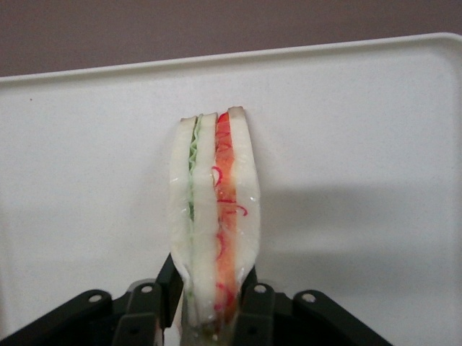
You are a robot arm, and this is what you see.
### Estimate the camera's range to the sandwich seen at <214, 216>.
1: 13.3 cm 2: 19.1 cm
1

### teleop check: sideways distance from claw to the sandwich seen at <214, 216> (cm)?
Right: 0.3 cm.

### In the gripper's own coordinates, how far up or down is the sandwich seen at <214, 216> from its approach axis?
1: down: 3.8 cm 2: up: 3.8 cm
2

